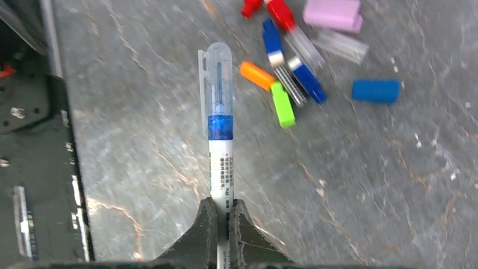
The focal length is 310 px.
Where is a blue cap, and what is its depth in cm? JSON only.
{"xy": [377, 91], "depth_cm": 22.4}
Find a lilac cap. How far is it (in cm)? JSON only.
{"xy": [333, 14], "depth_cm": 23.5}
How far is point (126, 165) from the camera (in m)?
0.284
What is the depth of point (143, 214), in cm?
27.3
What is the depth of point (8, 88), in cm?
32.0
